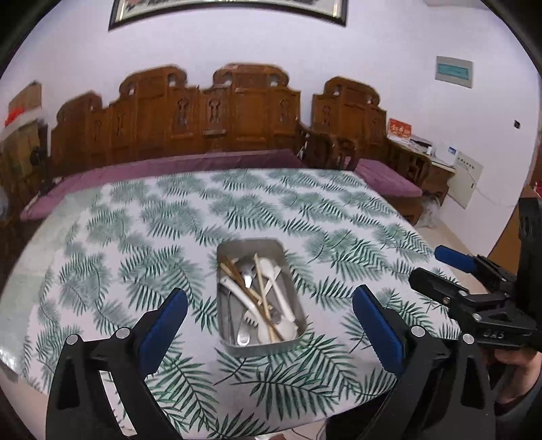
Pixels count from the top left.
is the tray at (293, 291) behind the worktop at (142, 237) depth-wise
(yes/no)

No.

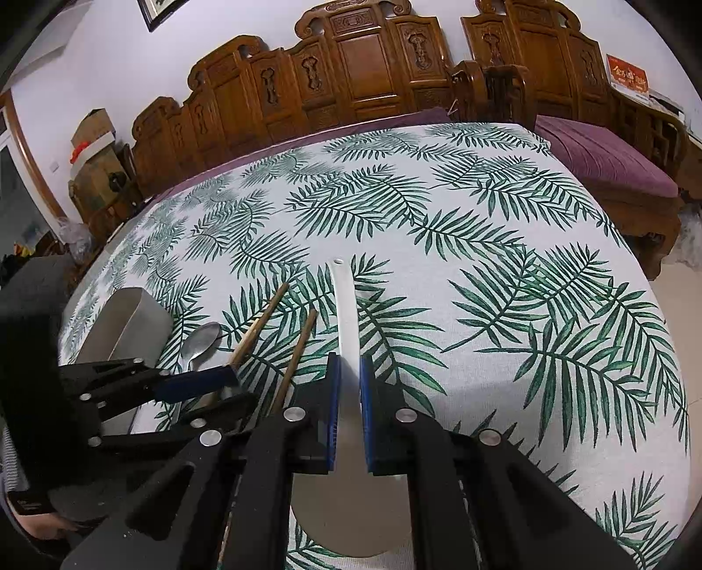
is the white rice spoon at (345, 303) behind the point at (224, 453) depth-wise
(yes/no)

Yes.

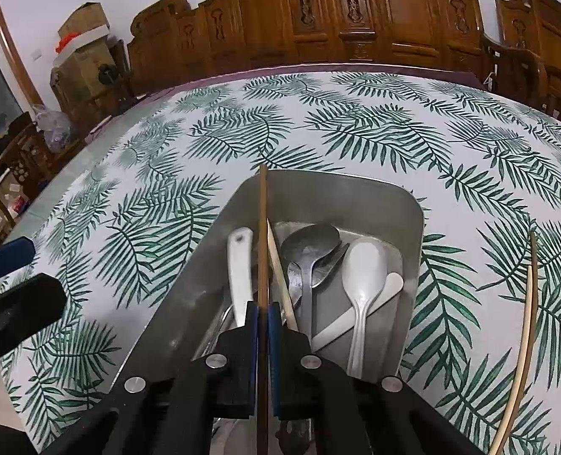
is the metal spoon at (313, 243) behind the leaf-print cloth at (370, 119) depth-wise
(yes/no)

No.

